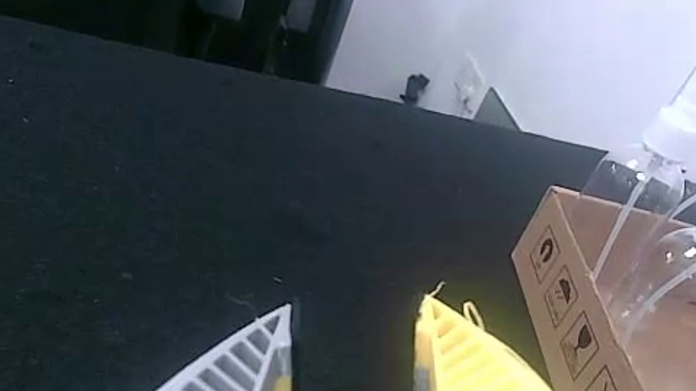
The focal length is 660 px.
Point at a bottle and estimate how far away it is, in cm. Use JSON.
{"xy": [638, 176], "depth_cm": 30.9}
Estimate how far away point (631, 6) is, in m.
1.099
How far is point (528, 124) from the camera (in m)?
1.374
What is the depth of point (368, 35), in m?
1.812
